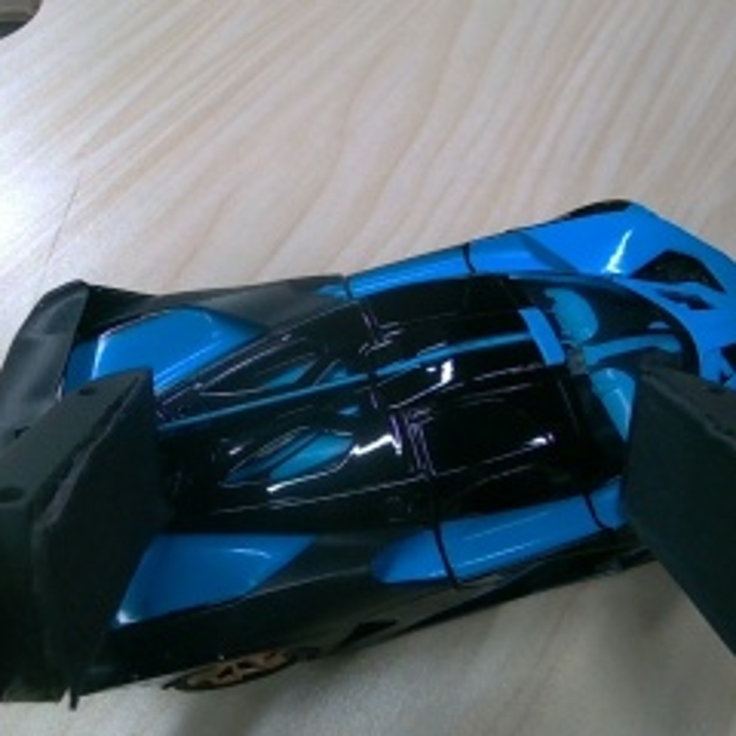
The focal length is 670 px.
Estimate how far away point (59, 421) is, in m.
0.08
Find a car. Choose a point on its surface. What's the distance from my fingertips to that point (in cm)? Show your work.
Where the fingertips would meet: pixel (385, 412), depth ≈ 11.4 cm
Car: pixel (397, 400), depth ≈ 10.4 cm
Ahead = object depth - fingertip depth = 10.4 - 11.4 = -1.0 cm
Right of the fingertips ≈ 0.1 cm
Down from the fingertips ≈ -0.3 cm
Straight-line distance = sqrt(ahead^2 + right^2 + down^2) = sqrt((-1.0)^2 + 0.1^2 + (-0.3)^2) = 1.0 cm
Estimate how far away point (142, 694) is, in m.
0.11
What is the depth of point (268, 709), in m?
0.11
